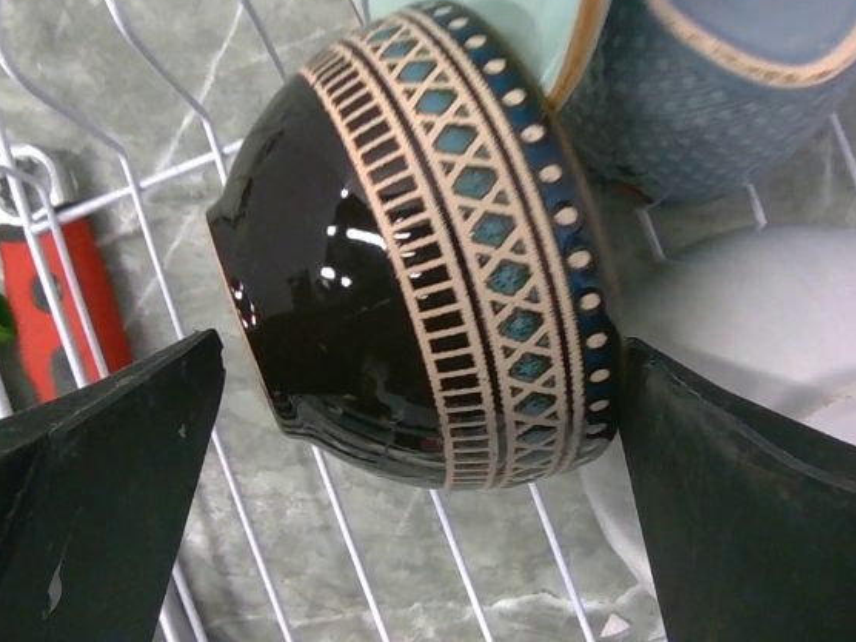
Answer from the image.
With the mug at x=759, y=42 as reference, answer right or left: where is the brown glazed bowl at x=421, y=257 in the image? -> left
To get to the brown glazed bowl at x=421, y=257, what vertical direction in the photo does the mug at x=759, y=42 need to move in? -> down
